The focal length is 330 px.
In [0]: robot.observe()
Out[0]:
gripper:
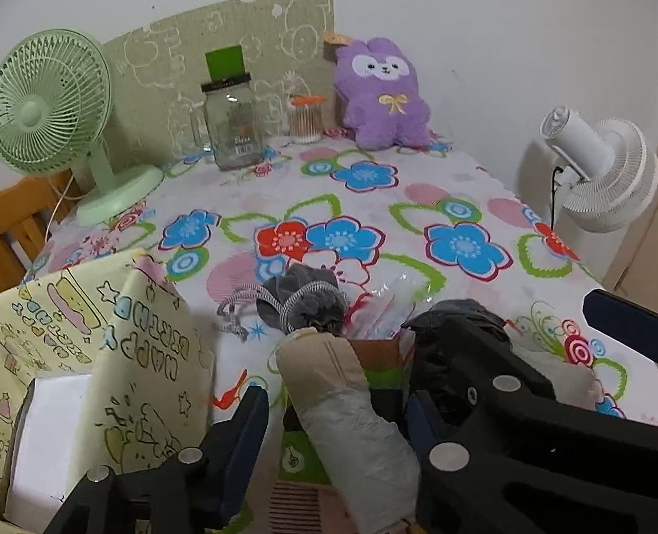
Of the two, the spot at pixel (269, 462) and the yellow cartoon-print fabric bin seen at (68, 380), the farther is the yellow cartoon-print fabric bin seen at (68, 380).
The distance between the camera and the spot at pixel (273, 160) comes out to 465 mm.
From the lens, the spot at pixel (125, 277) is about 142 mm away.
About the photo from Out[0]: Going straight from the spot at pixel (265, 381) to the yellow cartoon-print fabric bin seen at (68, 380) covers 163 mm.
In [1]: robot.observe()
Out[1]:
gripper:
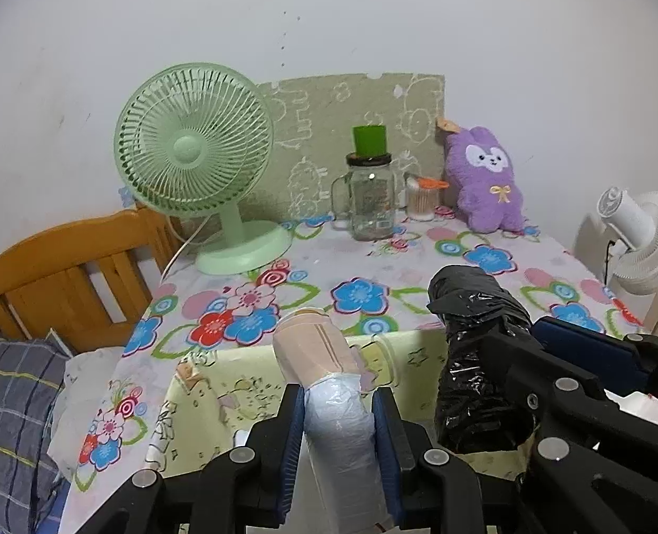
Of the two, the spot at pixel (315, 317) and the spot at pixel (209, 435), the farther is the spot at pixel (209, 435).
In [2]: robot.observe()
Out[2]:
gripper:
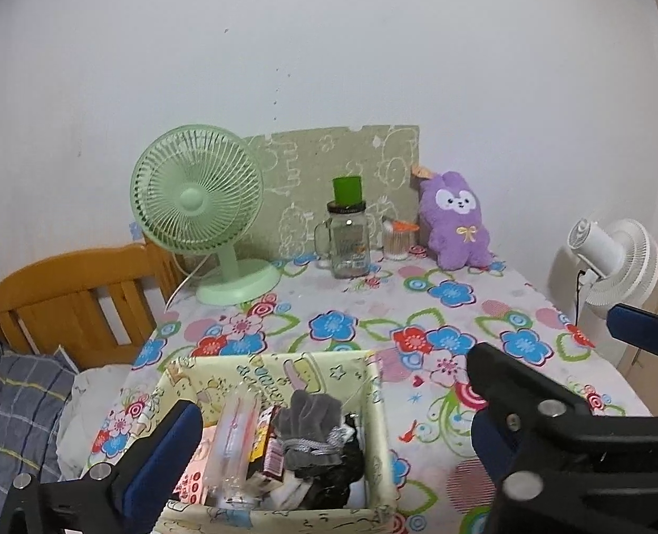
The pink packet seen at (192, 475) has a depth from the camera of 208 mm.
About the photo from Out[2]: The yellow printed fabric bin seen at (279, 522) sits 138 mm from the camera.
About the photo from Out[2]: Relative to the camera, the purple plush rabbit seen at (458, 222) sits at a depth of 607 mm.
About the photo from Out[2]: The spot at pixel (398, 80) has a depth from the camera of 603 mm.
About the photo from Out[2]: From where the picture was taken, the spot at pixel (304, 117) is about 627 mm away.
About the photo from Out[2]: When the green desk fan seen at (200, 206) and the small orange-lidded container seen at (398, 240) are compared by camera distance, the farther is the small orange-lidded container.
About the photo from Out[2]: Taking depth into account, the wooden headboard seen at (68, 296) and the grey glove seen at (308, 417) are 859 mm apart.
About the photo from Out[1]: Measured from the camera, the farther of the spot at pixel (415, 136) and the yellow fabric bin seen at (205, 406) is the spot at pixel (415, 136).
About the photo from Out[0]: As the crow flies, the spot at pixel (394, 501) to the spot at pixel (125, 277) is 157 mm.
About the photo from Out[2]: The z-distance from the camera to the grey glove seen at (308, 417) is 197 mm.
